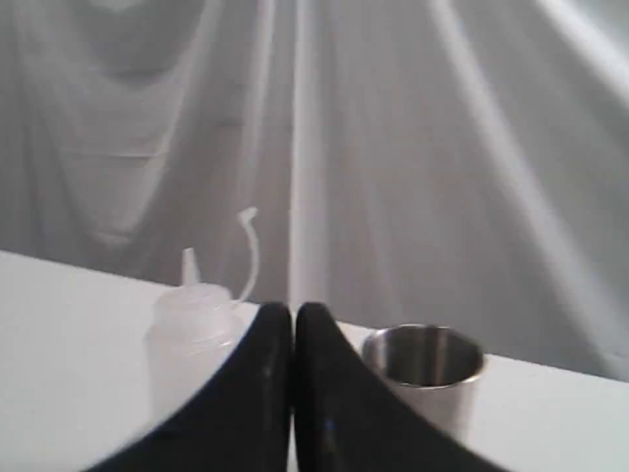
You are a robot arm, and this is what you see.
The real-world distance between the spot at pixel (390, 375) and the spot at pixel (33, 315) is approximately 0.50 m.
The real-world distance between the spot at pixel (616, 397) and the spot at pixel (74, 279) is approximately 0.71 m.
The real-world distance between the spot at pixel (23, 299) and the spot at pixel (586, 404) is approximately 0.69 m.
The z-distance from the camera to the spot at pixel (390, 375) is 0.48 m.
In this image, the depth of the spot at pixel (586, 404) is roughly 0.61 m.
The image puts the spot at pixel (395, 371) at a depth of 0.49 m.
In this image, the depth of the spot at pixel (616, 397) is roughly 0.62 m.
